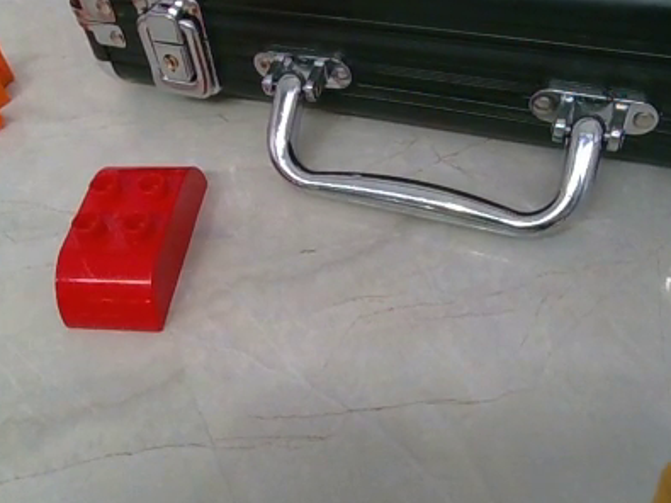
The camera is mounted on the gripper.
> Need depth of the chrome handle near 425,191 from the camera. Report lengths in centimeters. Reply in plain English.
I'd say 21.0 cm.
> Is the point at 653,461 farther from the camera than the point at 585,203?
No.
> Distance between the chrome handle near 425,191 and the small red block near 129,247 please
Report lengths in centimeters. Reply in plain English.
9.2 cm or so.
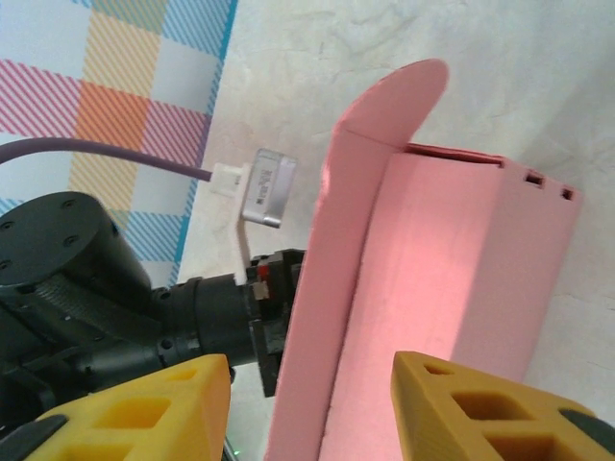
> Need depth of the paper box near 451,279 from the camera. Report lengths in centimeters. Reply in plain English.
I'd say 12.7 cm.
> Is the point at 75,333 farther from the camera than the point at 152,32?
No.
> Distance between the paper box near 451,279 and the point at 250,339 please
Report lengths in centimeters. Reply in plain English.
12.6 cm or so.
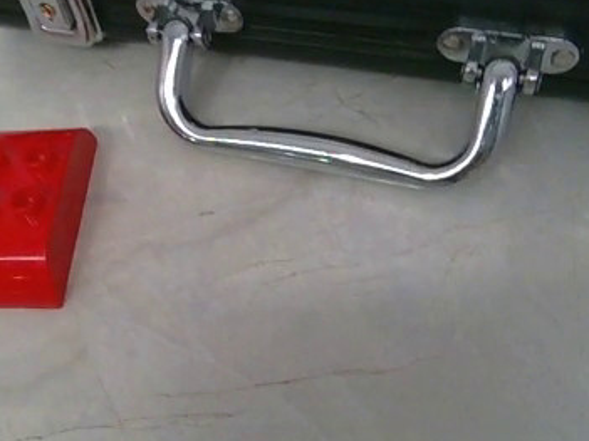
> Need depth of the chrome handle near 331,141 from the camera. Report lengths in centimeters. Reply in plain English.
I'd say 19.9 cm.
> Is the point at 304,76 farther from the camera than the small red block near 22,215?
Yes.
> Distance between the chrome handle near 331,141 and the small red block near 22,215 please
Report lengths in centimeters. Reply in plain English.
9.2 cm or so.
